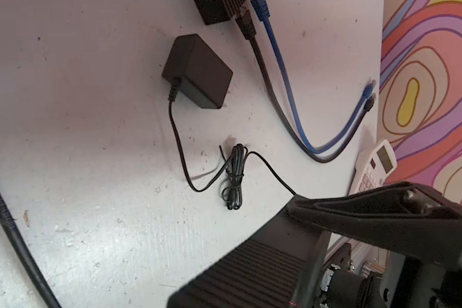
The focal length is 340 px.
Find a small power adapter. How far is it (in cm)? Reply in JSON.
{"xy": [195, 71], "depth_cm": 25.9}
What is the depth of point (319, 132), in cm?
50.2
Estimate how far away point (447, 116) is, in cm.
68.3
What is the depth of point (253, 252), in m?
0.122
